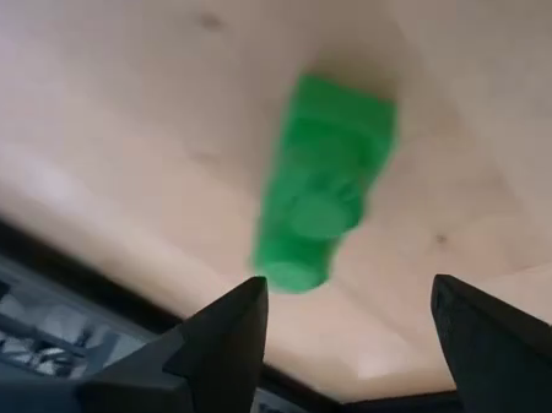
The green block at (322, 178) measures 0.026 m across.
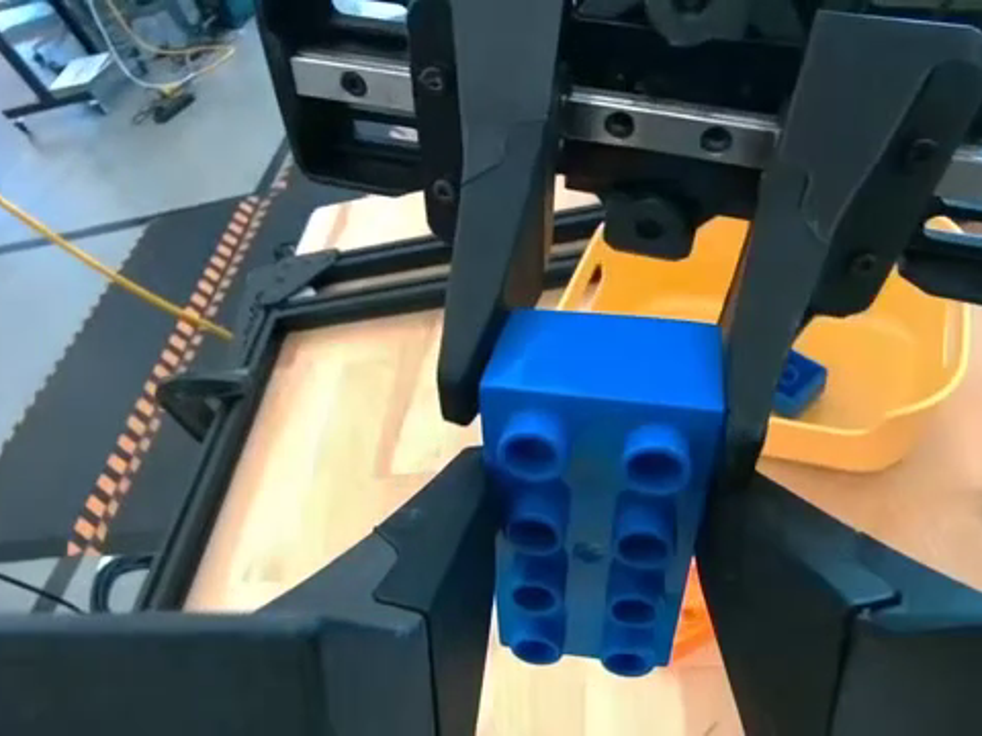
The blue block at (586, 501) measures 0.030 m across.
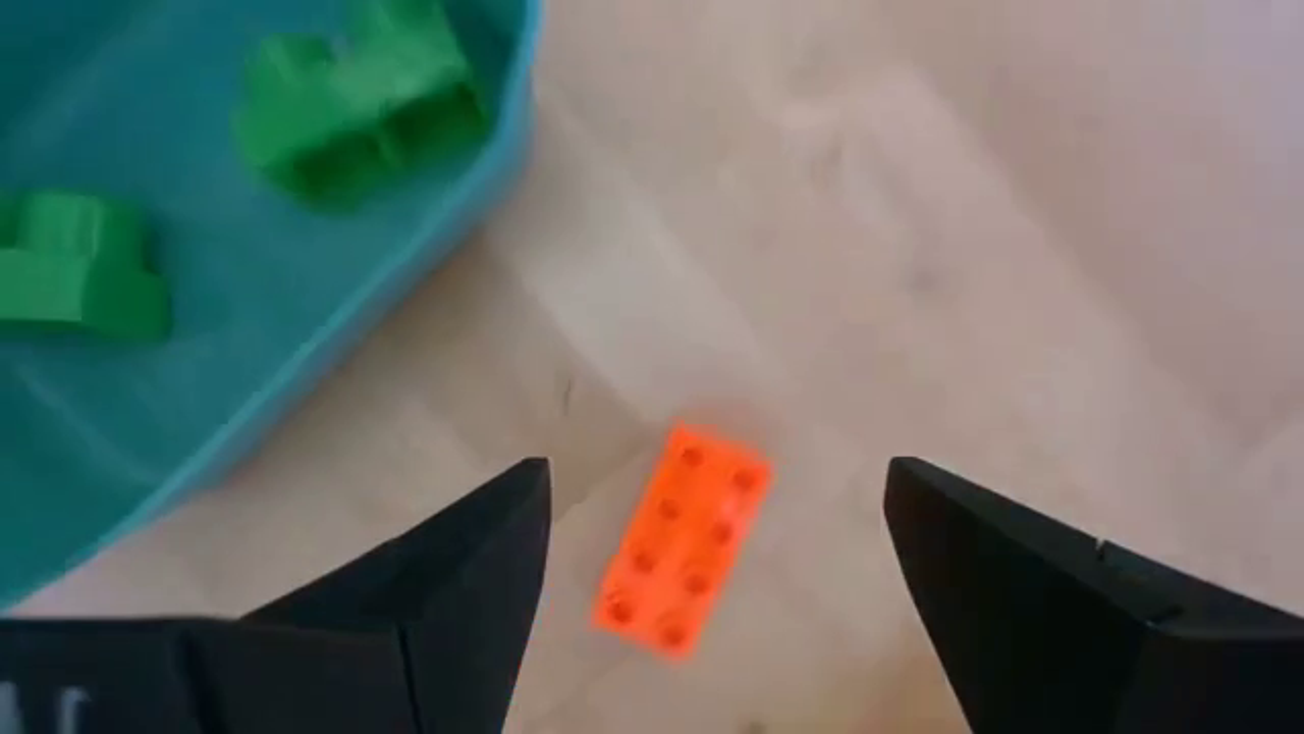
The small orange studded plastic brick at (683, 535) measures 0.032 m across.
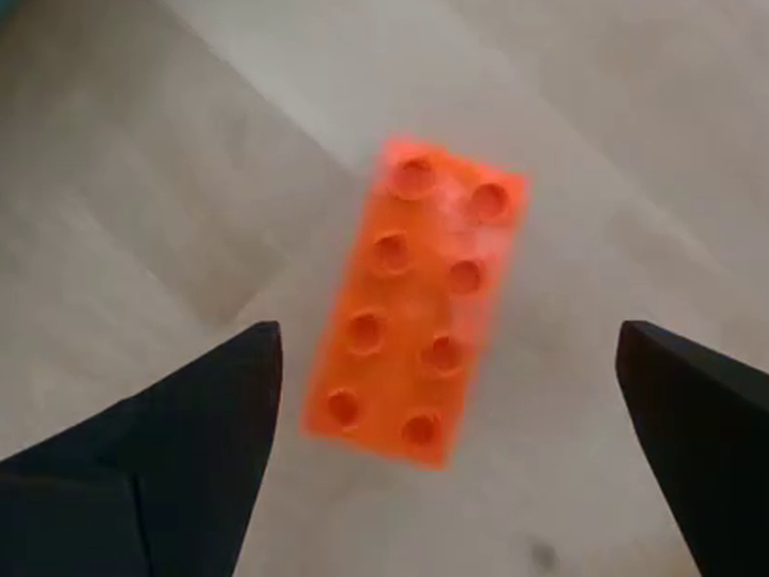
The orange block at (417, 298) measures 0.031 m across.
